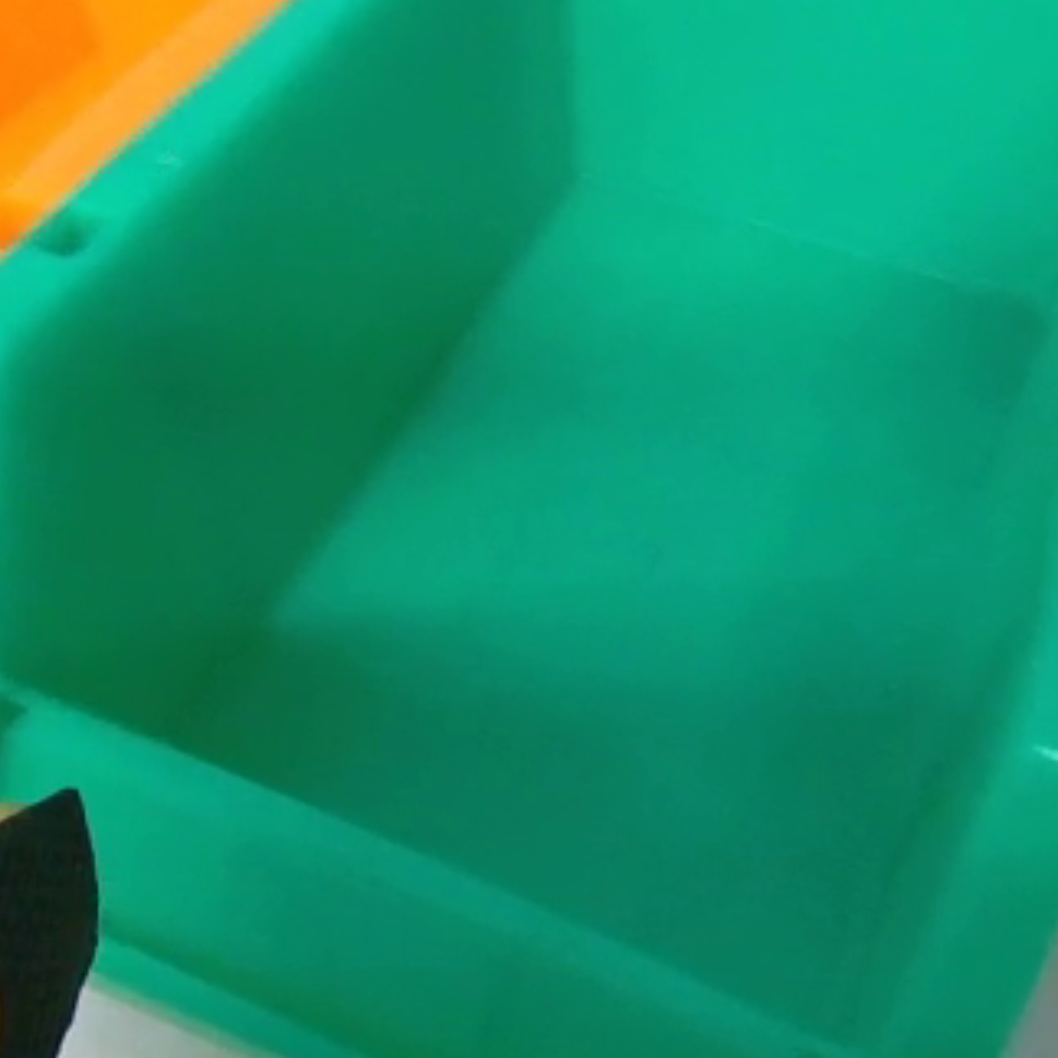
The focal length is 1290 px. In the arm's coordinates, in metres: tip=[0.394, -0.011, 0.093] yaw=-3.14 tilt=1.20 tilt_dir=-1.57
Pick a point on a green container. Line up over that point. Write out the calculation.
Green container: at (204, 437)
Spot straight below the gripper: (701, 1033)
Offset right in the picture ≈ -0.064 m
Offset up in the picture ≈ 0.072 m
Picture right, in the arm's axes = (cos(yaw), sin(yaw)) = (cos(-3.14), sin(-3.14)) = (-1.000, -0.002)
Picture up, in the arm's axes = (-sin(yaw), cos(yaw)) = (0.002, -1.000)
Move = offset right × picture right + offset up × picture up = -0.064 × (-1.000, -0.002) + 0.072 × (0.002, -1.000) = (0.064, -0.072) m
New position = tip + move = (0.394, -0.011) + (0.064, -0.072) = (0.458, -0.083) m
Distance to move = √(0.064² + (-0.072)²) = 0.096 m
Lined up to begin with (within 0.02 m)? 0.096 ≥ 0.02, so no
